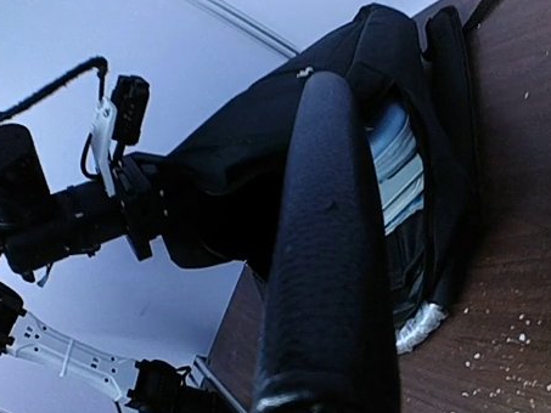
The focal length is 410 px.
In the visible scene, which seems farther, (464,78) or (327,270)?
(464,78)

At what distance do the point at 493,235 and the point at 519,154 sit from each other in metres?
0.078

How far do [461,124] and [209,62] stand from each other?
663 mm

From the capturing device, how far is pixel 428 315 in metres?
0.316

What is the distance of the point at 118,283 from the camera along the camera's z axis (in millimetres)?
772

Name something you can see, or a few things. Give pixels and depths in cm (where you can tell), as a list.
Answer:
- case [447,143]
- open bag [248,160]: 32.0 cm

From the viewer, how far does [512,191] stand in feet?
1.006

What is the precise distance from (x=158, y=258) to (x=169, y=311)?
11.0cm

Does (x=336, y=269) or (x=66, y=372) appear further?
(x=66, y=372)

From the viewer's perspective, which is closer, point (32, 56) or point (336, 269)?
point (336, 269)

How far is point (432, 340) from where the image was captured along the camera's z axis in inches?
12.43

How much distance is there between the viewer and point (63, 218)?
312 mm

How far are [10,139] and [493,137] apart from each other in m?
0.418

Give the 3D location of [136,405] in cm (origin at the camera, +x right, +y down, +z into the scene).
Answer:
(-21.0, 29.0, 53.9)

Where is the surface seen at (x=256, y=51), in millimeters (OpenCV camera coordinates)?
(-52, -371, 945)

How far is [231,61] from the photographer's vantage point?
3.016 feet

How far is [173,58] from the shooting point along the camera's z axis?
864 millimetres

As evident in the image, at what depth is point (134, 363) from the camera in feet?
1.860
